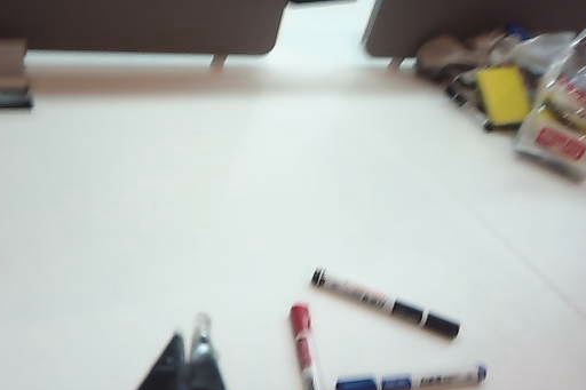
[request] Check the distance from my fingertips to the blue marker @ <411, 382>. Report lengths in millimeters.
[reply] around 403 millimeters
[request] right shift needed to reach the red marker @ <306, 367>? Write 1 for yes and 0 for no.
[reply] 1
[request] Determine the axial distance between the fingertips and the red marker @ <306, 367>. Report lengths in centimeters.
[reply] around 22 centimeters
